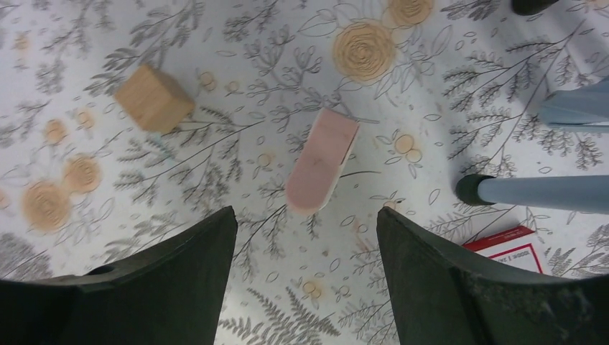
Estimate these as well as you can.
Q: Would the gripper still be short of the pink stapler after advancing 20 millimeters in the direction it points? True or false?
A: true
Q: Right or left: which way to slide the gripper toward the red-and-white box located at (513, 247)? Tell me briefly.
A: The red-and-white box? right.
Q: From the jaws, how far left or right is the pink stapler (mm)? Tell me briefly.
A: It's 11 millimeters right.
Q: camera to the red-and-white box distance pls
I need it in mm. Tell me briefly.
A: Its depth is about 183 millimeters.
